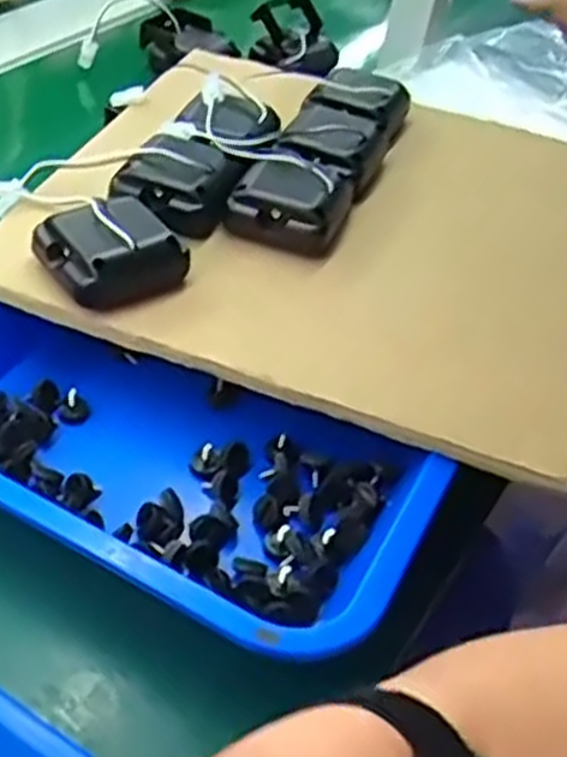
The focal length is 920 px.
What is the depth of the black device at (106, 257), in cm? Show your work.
Edges: (48, 272), (173, 233)
True size ~ 7.2 cm
Size in the image = sqrt((173 - 48)**2 + (272 - 233)**2) = 131 px
Depth = focal length * true size / size in the image = 920 * 7.2 / 131 = 50.6 cm
